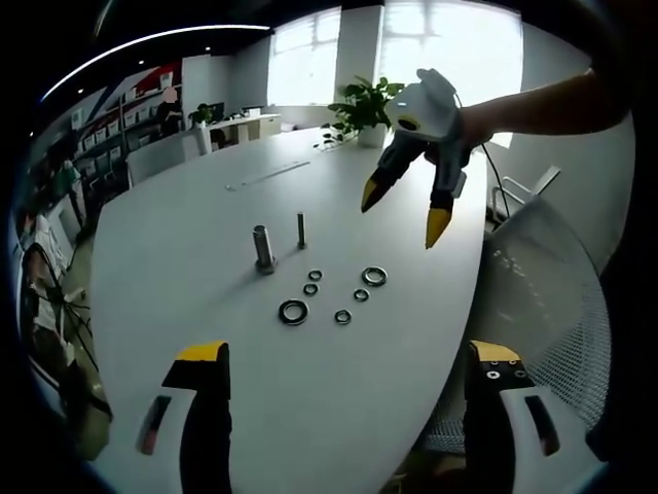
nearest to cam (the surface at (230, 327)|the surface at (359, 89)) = The surface at (230, 327).
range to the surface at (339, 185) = 54cm.
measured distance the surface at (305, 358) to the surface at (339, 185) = 44cm.
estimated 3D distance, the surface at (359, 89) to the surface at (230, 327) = 103cm.
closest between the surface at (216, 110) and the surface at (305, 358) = The surface at (305, 358).
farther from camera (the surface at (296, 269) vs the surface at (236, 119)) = The surface at (236, 119).
